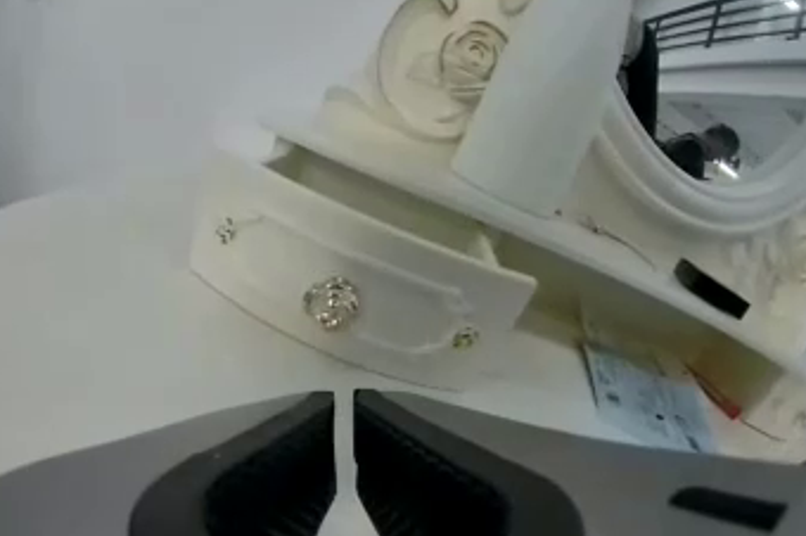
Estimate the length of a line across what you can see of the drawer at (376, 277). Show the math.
Real span ≈ 16.9 cm
Edge pixels: (202, 204), (505, 331)
Apparent span = √((505 - 202)² + (331 - 204)²) = 329 px
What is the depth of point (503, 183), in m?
0.235
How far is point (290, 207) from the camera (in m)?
0.162
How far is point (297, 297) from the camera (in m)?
0.166
